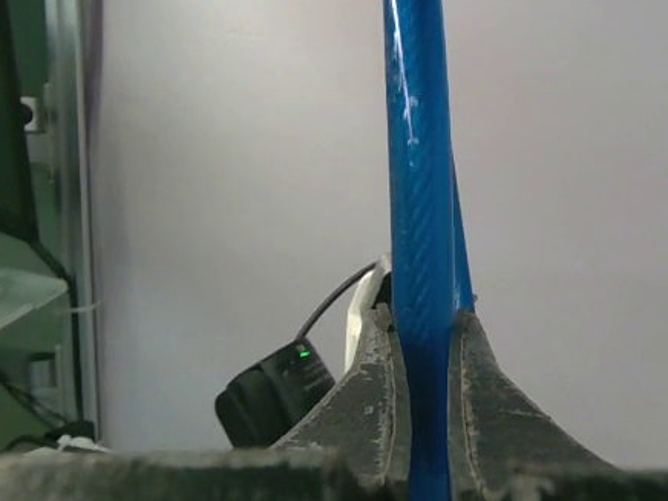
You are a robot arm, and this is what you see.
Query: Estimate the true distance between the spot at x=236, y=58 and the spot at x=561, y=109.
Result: around 33 centimetres
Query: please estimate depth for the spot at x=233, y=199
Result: around 72 centimetres
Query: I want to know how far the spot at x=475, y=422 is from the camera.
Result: around 8 centimetres
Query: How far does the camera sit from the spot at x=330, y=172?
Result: around 70 centimetres
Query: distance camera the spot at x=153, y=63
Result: around 71 centimetres
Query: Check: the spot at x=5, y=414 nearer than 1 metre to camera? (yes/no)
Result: yes
